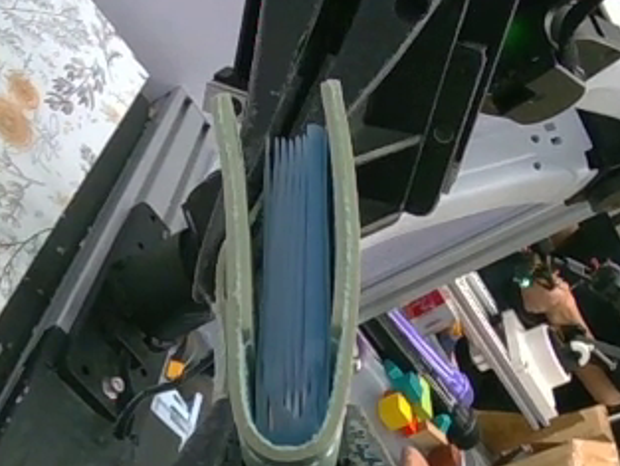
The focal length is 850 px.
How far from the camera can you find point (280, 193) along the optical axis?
133 mm

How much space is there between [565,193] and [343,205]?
1.565ft

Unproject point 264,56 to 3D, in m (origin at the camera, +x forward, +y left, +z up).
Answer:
(0.201, 0.011, 0.040)

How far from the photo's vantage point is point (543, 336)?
1502 millimetres

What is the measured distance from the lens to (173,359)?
0.592m

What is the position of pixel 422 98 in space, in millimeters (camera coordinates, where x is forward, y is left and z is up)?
(230, -30, 35)

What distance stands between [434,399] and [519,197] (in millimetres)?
487

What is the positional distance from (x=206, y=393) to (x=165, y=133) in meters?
0.249

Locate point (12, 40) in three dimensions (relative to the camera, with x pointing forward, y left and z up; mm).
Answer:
(615, 211, 135)

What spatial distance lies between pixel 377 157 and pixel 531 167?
342mm

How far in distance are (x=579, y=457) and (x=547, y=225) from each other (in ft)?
9.123

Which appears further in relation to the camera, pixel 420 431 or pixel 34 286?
pixel 420 431

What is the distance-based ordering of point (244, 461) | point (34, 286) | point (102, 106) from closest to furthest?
point (244, 461)
point (34, 286)
point (102, 106)

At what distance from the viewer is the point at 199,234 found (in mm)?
514

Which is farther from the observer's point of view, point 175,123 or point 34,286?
point 175,123

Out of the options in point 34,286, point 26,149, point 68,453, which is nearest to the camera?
point 68,453

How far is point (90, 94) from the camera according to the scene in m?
0.677

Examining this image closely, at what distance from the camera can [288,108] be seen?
19.8 centimetres

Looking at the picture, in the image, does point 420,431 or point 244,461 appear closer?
point 244,461

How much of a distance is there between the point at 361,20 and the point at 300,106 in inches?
0.96

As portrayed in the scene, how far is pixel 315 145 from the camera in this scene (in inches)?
5.50

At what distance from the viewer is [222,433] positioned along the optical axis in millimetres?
121

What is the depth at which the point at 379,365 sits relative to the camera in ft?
3.130
